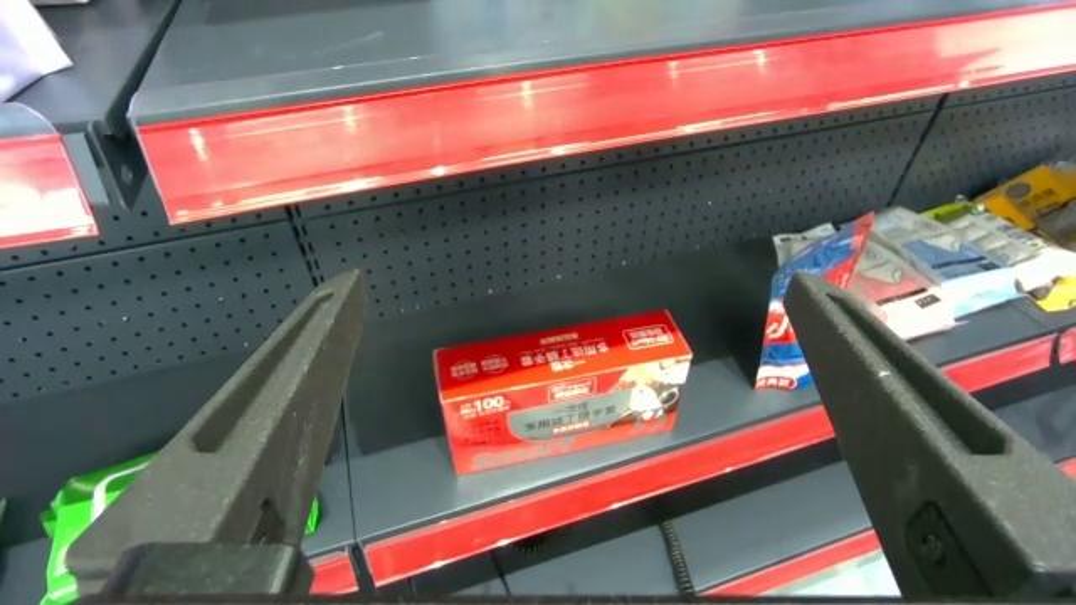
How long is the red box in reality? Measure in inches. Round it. 9 inches
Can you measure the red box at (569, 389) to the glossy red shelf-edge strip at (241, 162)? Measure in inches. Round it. 14 inches
